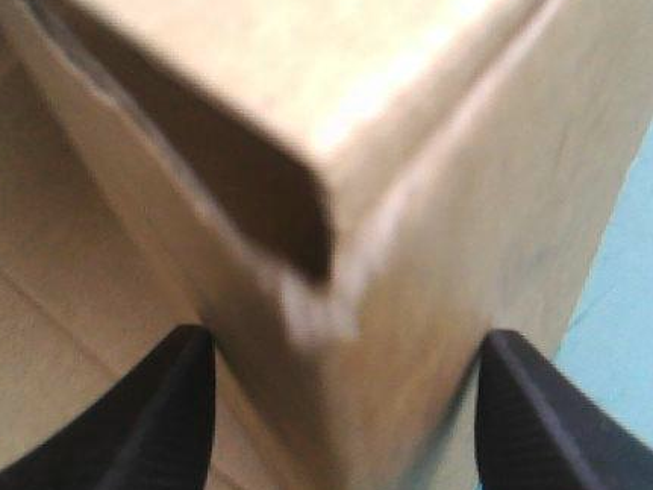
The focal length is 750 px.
Operator: Find the real distance, not the image one, between the surface at (493, 381) and the surface at (638, 296). Report lengths in cm. Roughly is fine.
Robot: 15
Operator: From where this photo was taken, how far away is the surface at (493, 381), in cm? Roughly is fine.
Robot: 11
Operator: What's the camera depth reading for the surface at (487, 357), in cm? Roughly is fine.
Robot: 11
Operator: depth of the surface at (494, 413)
Report lengths in cm. Roughly is fine.
Robot: 11
Operator: For this image, determine the depth of the surface at (638, 296). Report lengths in cm. Roughly is fine.
Robot: 24
Operator: does the camera sit more than 20 centimetres from the surface at (12, 471)
Robot: Nope.
